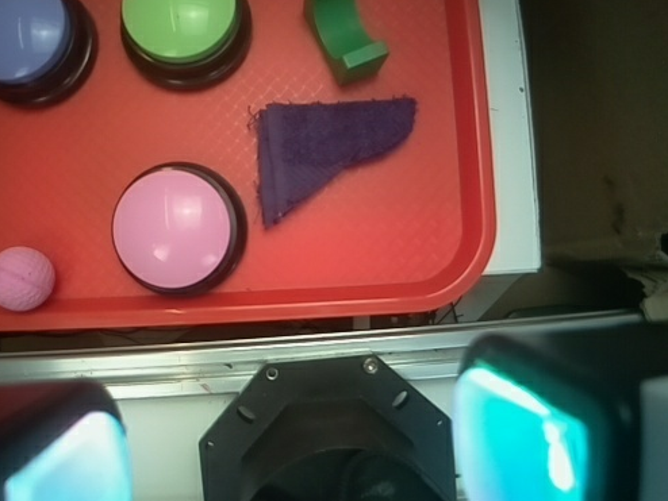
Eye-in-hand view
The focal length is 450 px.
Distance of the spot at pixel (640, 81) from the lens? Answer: 28.2cm
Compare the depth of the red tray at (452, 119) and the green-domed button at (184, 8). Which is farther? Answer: the red tray
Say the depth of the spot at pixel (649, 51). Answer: 27.0cm
